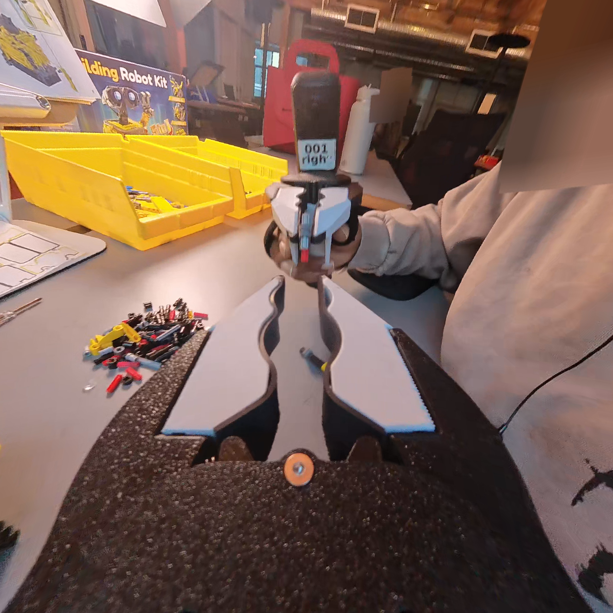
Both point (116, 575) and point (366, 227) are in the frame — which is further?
point (366, 227)

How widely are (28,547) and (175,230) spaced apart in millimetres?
363

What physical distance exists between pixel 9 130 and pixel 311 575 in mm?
666

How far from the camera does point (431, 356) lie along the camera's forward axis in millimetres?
314

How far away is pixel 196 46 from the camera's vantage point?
108.4 cm

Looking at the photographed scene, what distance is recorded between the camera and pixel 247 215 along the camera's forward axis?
57.1cm

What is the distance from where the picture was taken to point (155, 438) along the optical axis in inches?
2.41

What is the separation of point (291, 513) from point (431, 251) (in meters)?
0.42

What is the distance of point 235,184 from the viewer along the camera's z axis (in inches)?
19.56

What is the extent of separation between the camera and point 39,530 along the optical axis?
141 millimetres

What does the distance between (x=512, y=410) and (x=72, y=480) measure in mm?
316

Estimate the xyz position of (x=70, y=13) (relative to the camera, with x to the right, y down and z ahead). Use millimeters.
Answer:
(-411, -510, 449)

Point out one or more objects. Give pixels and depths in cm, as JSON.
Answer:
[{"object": "red pin", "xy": [304, 255], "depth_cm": 17.2}, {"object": "small dark pin", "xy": [312, 356], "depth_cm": 26.8}]

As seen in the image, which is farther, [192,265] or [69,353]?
[192,265]

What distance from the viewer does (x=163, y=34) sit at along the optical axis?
1.824ft

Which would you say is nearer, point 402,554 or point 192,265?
point 402,554

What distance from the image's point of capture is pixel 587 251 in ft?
0.63

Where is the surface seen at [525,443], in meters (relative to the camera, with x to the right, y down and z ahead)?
(0.164, 0.102, 0.192)
